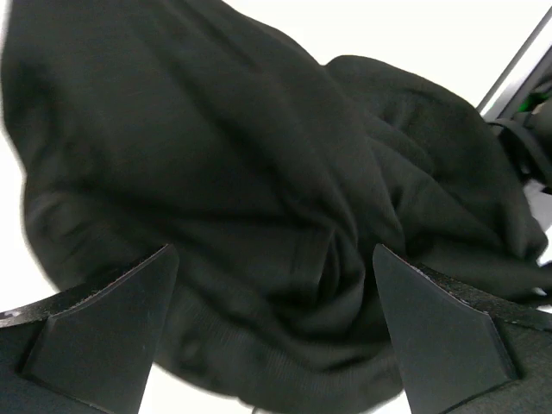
In the photo, the black garment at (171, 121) is found to the left of the gripper.
The black garment appears at a camera distance of seventeen centimetres.
